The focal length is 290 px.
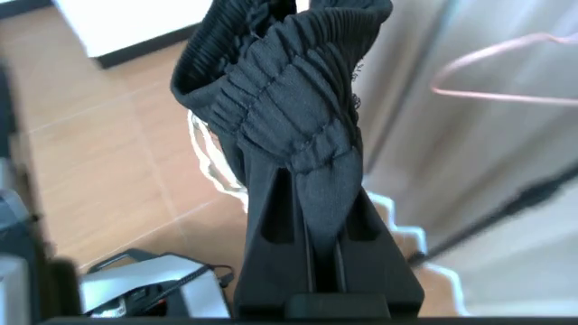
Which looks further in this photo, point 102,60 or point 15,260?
point 102,60

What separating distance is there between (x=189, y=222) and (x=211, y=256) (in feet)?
0.591

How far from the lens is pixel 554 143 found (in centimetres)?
58.0

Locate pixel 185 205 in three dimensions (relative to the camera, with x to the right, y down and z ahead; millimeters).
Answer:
(-434, 192, 1280)

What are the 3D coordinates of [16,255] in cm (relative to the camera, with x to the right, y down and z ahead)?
(-30.7, 10.8, 33.2)

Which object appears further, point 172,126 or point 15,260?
point 172,126

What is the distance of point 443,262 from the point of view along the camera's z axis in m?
1.108

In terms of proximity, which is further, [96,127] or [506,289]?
[96,127]

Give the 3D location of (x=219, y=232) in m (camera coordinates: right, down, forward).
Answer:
(-0.275, 0.297, 1.224)

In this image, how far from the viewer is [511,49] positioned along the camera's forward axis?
559 millimetres

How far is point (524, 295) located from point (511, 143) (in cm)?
45.6

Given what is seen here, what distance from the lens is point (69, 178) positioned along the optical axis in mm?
1324

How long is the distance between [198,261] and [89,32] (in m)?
1.340

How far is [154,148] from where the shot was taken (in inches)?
56.29

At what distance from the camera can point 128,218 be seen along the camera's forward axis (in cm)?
123.6

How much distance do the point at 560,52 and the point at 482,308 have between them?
865 mm

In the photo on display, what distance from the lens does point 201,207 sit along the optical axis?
127.8cm

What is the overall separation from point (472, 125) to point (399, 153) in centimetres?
33.9

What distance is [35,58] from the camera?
1736 millimetres

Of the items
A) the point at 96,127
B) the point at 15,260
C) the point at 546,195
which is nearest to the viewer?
the point at 15,260

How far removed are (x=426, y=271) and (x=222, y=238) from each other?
845mm

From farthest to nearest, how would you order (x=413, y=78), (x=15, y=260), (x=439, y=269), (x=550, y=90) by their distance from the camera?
1. (x=439, y=269)
2. (x=413, y=78)
3. (x=550, y=90)
4. (x=15, y=260)

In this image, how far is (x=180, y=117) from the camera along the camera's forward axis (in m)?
1.537
